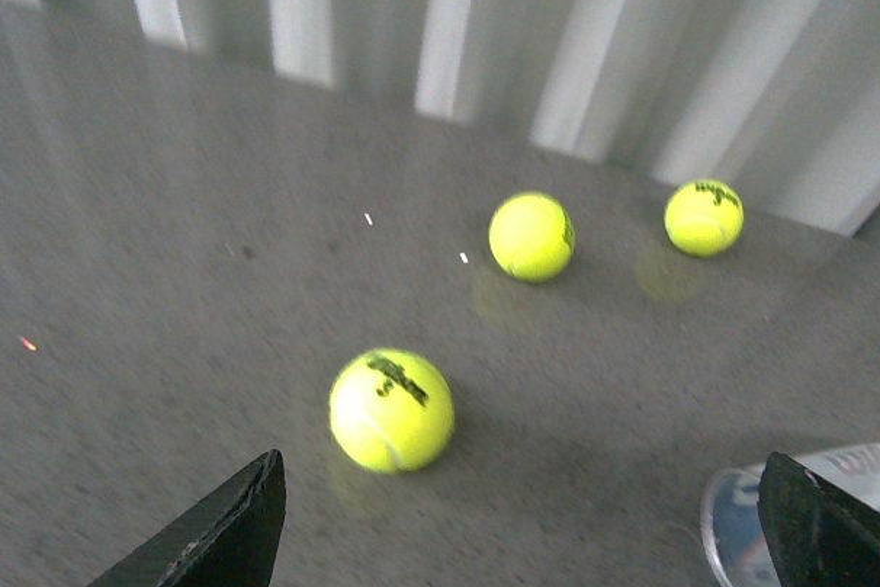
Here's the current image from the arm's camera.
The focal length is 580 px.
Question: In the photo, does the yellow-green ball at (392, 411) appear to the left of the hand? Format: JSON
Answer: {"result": true}

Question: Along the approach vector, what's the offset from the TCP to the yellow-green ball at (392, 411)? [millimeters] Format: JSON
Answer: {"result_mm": 167}

